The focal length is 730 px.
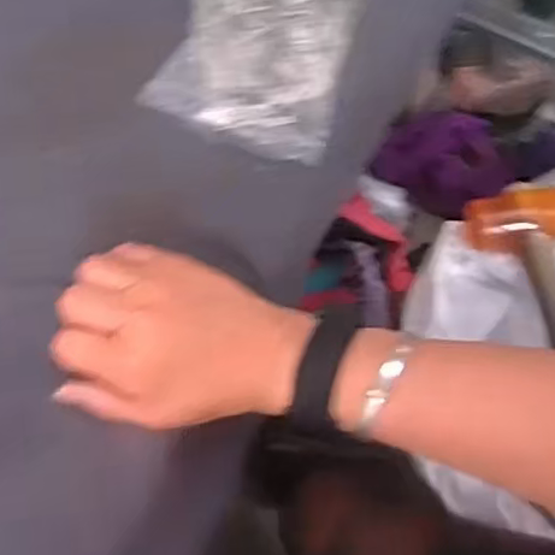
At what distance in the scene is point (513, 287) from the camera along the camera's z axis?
0.740 meters

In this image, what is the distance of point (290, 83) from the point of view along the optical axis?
0.460 metres

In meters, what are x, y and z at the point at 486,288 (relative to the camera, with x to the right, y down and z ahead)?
(0.211, 0.012, 0.754)

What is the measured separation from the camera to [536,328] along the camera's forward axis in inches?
28.33

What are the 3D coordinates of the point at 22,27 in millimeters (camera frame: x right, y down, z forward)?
(-204, -200, 583)

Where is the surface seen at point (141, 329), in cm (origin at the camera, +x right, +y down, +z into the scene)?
(-6.7, 2.6, 35.8)

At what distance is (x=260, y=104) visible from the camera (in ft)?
1.480

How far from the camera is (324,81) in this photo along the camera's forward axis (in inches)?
18.05

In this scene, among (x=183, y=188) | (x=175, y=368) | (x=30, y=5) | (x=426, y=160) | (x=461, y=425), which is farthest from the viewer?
(x=426, y=160)

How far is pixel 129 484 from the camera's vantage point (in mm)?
381

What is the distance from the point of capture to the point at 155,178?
436 mm

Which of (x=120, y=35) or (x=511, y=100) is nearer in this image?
(x=120, y=35)

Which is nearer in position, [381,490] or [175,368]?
[175,368]

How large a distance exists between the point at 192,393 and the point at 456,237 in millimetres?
475

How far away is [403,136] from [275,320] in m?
0.616

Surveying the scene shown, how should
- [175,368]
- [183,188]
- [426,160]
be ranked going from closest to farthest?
1. [175,368]
2. [183,188]
3. [426,160]

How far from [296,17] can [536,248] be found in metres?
0.359

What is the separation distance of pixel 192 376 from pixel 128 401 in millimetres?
35

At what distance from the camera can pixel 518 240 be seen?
0.714m

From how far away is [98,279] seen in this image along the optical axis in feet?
1.202

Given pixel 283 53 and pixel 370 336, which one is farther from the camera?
pixel 283 53

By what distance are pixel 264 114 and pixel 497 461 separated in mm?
245
